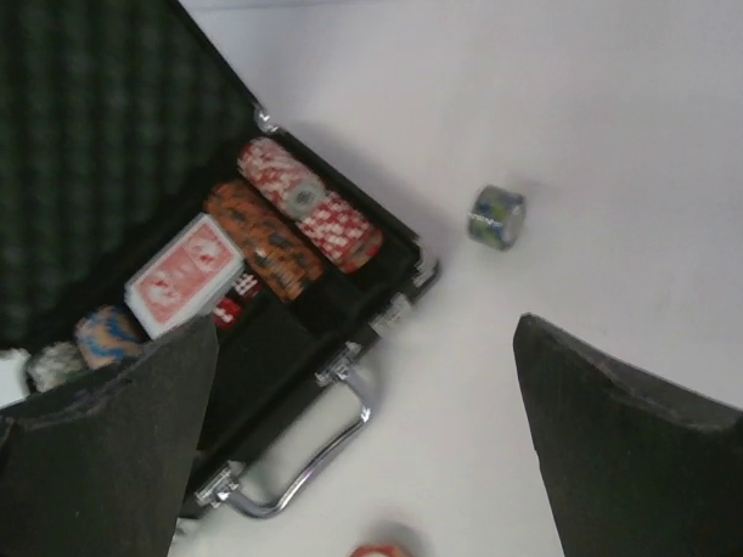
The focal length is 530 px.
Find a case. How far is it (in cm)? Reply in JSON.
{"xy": [57, 113], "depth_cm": 37.3}
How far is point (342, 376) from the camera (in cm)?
33.0
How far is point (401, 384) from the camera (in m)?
0.342
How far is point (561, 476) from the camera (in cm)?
11.4
